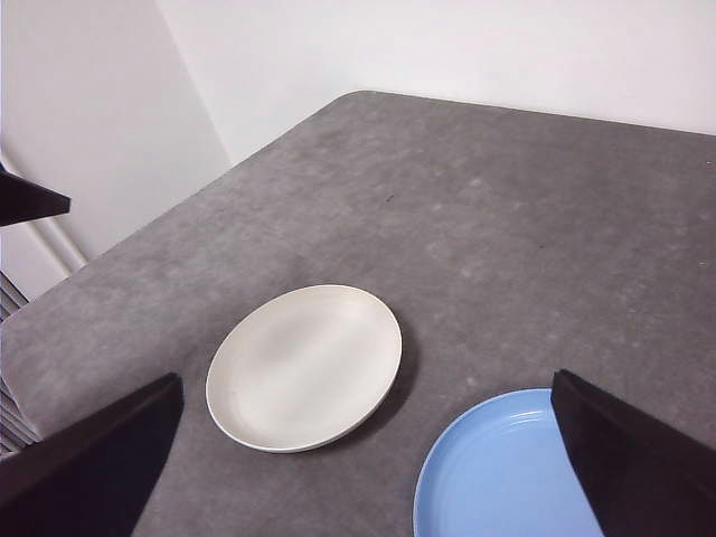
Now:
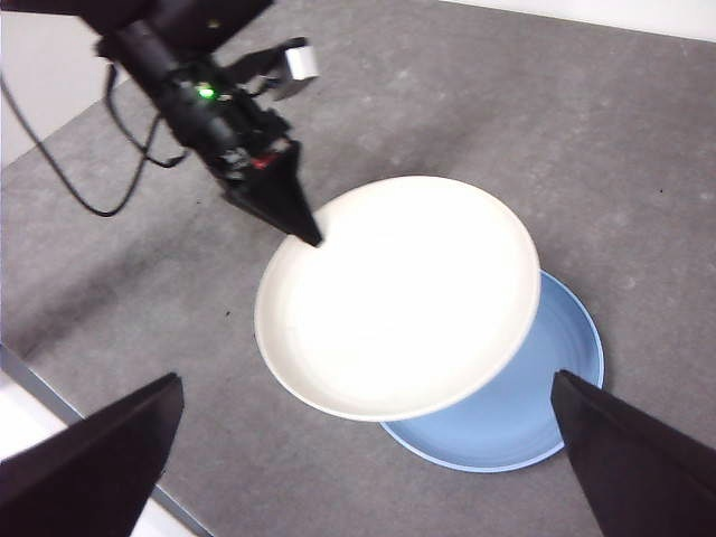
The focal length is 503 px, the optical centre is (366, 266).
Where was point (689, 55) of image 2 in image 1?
out of view
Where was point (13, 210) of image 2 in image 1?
[86, 308]
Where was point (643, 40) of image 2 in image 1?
out of view
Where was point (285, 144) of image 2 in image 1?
moved
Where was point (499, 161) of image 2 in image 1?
[583, 278]
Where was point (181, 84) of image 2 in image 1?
moved
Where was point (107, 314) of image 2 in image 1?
hidden
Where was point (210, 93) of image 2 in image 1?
moved
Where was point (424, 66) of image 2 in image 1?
[498, 174]
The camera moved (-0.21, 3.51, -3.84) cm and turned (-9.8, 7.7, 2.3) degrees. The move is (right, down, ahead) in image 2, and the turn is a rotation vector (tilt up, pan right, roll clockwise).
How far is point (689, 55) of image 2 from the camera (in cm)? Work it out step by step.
In image 1: out of view, so can't triangulate
Estimated depth ≈ 64.5 cm
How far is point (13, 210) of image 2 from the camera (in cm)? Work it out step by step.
In image 1: (86, 308)
Lens distortion: small
With the camera's turn undone = (86, 308) rotated by (9.8, -7.7, -2.3) degrees = (-9, 235)
Disparity in y = 235 − 210 = 25 px
Pixels from centre = 235 − 266 = -31 px
Depth = (focal length × move down − pixels from centre × move ahead) ÷ disparity = (503 × 3.51 − (-31) × (-3.84)) ÷ 25 = (1765.53 − 119.04) ÷ 25 = 1646.49 ÷ 25 = 65.9 cm
